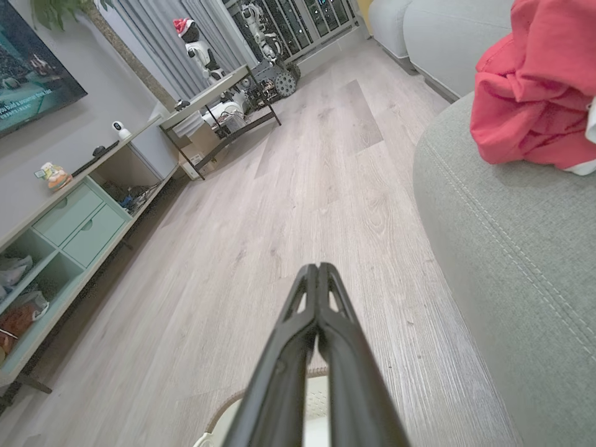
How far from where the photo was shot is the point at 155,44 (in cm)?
315.1

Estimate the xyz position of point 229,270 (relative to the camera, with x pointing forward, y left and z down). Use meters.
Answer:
(1.173, 0.255, 0.176)

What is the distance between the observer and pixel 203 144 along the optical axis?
2398mm

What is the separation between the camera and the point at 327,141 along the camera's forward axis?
162.9cm

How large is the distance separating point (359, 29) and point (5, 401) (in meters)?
3.938

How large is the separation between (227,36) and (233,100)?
70.9 cm

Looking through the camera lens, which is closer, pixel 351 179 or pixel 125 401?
pixel 125 401

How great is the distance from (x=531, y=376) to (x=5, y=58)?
8.901ft

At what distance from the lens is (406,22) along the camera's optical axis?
51.32 inches

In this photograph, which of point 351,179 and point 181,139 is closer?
point 351,179

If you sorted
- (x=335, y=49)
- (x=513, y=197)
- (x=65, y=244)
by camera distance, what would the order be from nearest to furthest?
1. (x=513, y=197)
2. (x=65, y=244)
3. (x=335, y=49)

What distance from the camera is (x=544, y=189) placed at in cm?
24.1

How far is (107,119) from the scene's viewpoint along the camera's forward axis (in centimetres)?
244.8

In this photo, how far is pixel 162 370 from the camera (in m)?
0.950

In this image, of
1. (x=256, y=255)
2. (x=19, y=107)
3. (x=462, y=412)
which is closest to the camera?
(x=462, y=412)

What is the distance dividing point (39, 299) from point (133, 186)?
1.019 m

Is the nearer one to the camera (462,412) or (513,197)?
(513,197)

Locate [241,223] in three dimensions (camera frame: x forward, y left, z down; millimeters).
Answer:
(1427, 255, 1)

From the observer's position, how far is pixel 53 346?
1.569 metres

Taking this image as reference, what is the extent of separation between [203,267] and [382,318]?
86.3 cm

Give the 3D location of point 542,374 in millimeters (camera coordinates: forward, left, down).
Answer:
(193, -161, 100)

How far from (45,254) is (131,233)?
2.889 feet

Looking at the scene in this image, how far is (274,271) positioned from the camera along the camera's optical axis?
39.76 inches
